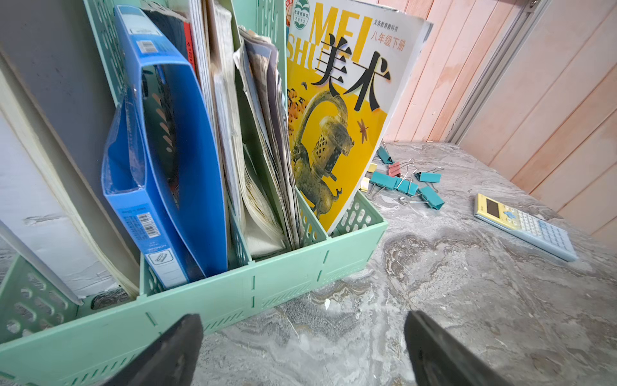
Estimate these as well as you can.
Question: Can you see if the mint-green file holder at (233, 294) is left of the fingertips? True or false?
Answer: True.

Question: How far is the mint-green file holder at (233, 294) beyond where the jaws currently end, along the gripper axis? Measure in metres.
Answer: 0.075 meters.

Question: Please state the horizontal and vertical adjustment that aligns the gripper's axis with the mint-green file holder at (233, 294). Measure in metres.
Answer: 0.062 meters left and 0.072 meters down.

